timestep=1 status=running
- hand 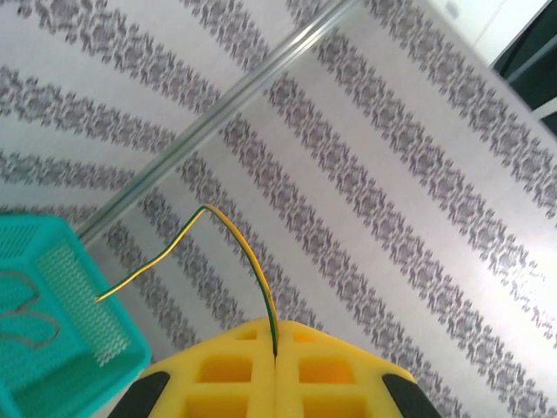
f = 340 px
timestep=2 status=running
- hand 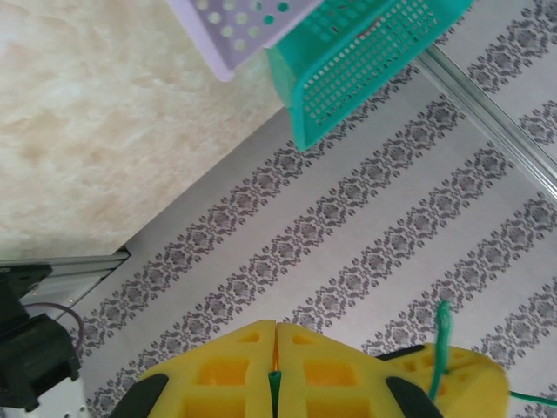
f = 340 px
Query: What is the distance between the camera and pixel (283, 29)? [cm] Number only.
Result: 25.9
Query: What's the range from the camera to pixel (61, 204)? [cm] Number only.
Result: 39.2
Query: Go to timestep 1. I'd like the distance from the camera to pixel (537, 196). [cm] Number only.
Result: 61.7
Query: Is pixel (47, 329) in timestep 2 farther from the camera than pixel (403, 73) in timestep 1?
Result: no
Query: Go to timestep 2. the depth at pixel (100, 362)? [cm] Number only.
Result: 69.5
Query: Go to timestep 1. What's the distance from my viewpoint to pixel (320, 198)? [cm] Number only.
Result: 72.4
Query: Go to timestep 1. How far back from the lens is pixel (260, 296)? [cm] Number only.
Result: 76.6
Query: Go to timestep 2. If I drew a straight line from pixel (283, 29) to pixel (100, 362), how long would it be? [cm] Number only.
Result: 72.2
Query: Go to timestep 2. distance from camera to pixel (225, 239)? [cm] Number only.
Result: 70.0
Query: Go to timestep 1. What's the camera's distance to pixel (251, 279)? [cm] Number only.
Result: 77.1
